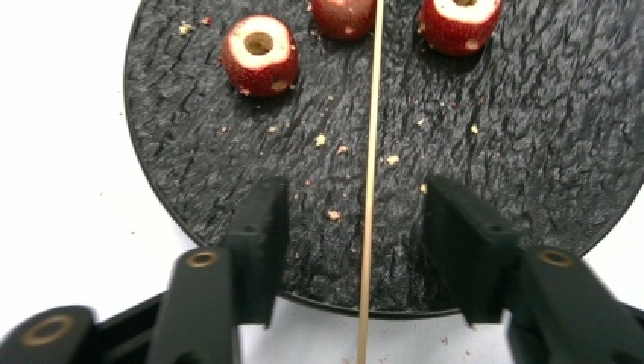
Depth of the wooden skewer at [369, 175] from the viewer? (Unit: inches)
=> About 5.0in
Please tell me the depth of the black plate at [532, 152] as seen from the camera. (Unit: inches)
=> About 4.9in
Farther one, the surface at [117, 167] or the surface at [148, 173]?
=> The surface at [117, 167]
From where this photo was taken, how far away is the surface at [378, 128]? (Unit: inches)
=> About 5.3in
